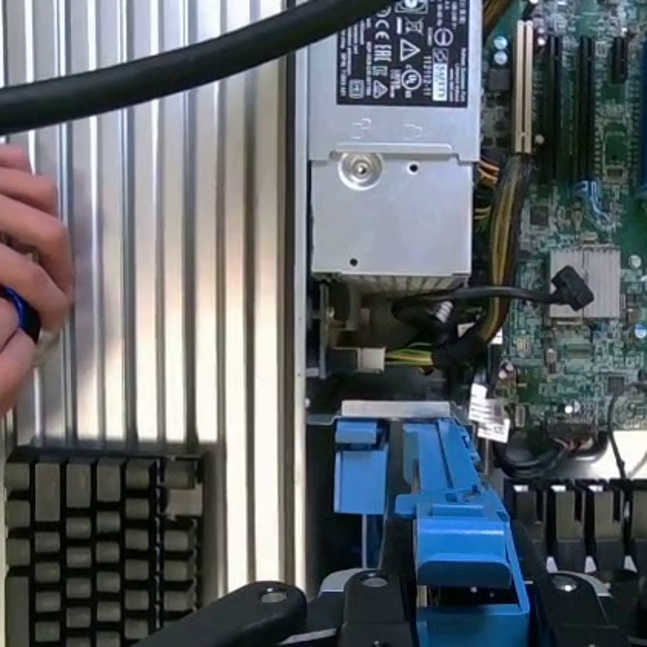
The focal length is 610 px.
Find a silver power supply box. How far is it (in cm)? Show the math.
Position in the image: (395, 93)
Edge pixels: (310, 144), (479, 144)
Size in pixels = 479 − 310 = 169 px
Physical size ≈ 6.5 cm
Distance = focal length × physical size / size in pixels = 610 × 6.5 / 169 = 23.5 cm
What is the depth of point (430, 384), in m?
0.336
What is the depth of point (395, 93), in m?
0.230
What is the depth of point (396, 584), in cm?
10.7
